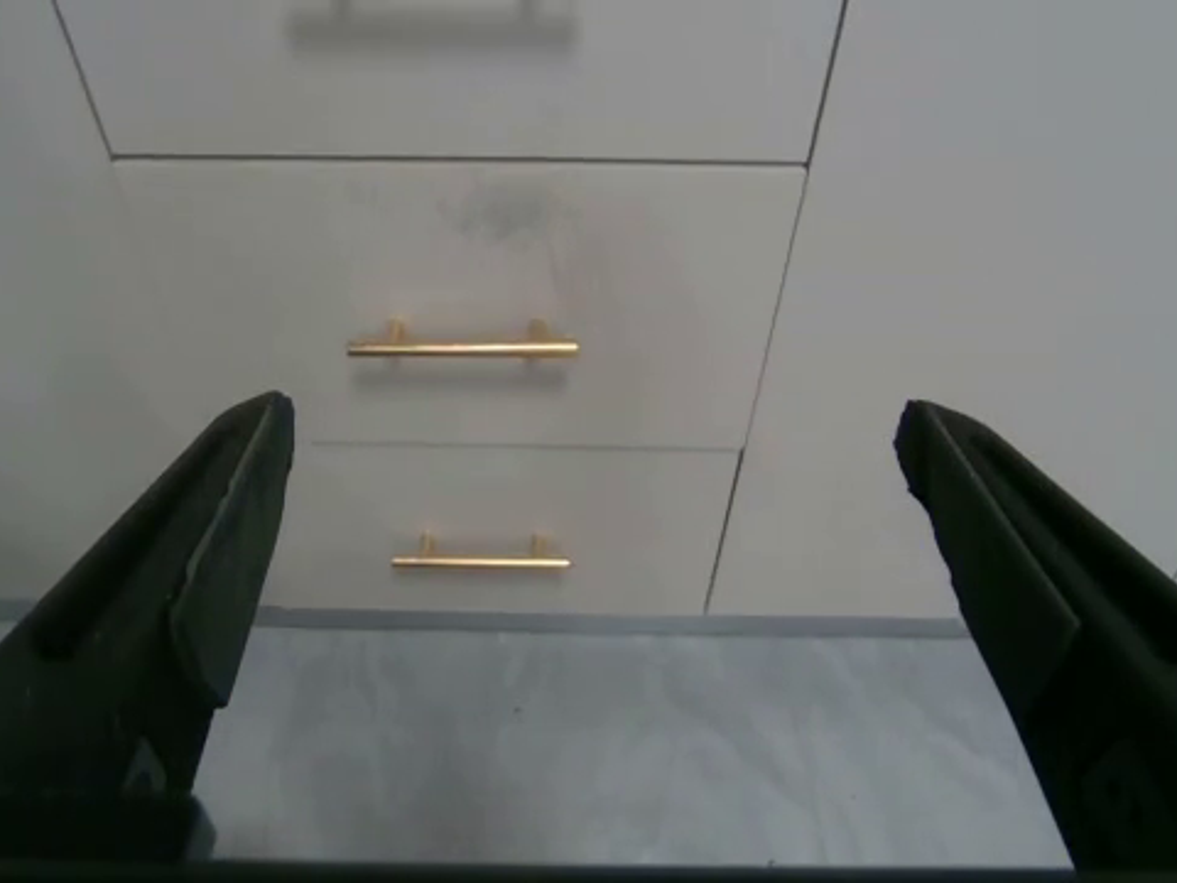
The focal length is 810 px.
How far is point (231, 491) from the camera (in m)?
0.104
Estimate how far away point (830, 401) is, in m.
0.600
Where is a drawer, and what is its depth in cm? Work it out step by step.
Pixel: (315, 77)
Edges: (87, 80), (822, 80)
Span in the image = 822 - 87 = 735 px
Actual span ~ 40.2 cm
Distance = focal length * actual span / span in the image = 810 * 40.2 / 735 = 44.3 cm
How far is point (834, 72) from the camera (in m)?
0.433
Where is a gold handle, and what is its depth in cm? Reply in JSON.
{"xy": [386, 347], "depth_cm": 54.6}
